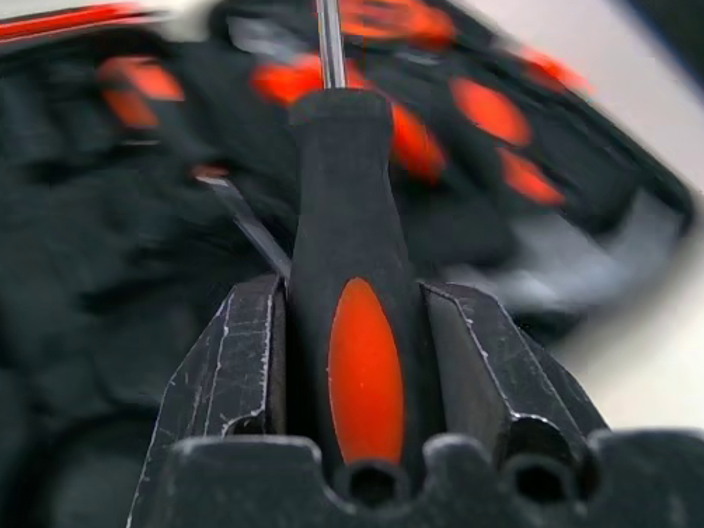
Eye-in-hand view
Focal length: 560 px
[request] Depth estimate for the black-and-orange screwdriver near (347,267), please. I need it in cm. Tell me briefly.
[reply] The range from the camera to the black-and-orange screwdriver near (347,267) is 9.3 centimetres.
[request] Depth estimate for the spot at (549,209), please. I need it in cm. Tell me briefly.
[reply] The range from the camera to the spot at (549,209) is 22.9 centimetres.
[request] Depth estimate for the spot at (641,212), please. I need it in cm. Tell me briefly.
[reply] The range from the camera to the spot at (641,212) is 23.3 centimetres.
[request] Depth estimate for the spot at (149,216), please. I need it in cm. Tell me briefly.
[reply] The range from the camera to the spot at (149,216) is 20.8 centimetres.
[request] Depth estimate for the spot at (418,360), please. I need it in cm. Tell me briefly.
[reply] The range from the camera to the spot at (418,360) is 8.4 centimetres.
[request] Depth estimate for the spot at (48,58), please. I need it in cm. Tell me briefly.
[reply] The range from the camera to the spot at (48,58) is 25.5 centimetres.
